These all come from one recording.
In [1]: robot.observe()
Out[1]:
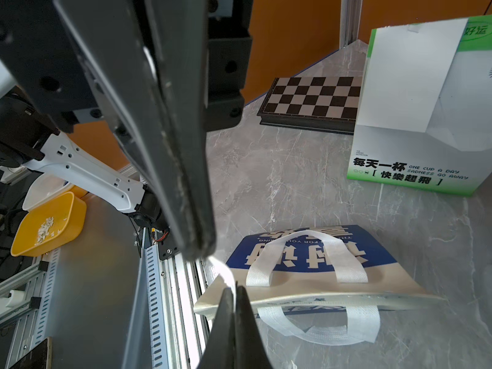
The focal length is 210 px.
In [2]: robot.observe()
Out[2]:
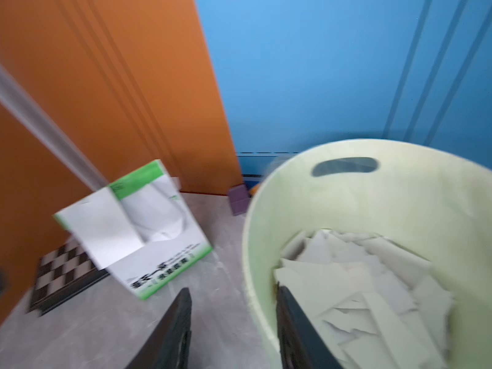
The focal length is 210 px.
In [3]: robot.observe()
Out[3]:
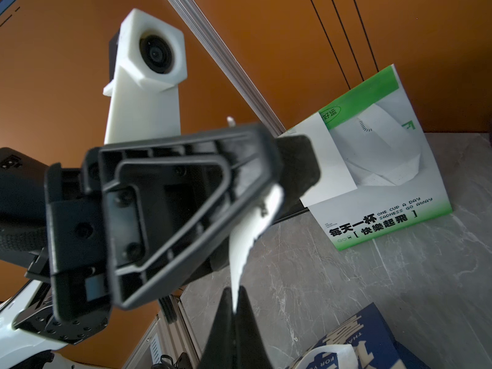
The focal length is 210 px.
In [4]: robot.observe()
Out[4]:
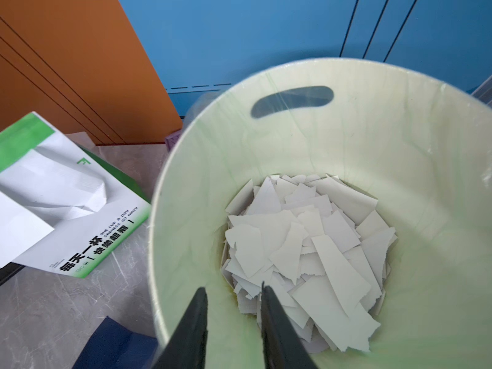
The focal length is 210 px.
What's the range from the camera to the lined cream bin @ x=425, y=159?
20.9 centimeters

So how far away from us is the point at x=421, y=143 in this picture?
20.5 centimeters

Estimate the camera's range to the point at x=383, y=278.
29.0 centimeters

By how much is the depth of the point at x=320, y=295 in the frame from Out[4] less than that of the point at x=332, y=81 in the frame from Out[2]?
8.7 centimeters

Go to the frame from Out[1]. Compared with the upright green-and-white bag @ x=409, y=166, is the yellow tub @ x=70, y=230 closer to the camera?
No

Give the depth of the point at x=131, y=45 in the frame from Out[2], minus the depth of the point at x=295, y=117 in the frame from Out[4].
14.8 centimeters

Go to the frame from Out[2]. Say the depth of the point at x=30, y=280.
61.0 centimeters

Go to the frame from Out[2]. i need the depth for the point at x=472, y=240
25.1 centimeters

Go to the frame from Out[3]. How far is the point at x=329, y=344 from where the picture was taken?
29.8 centimeters

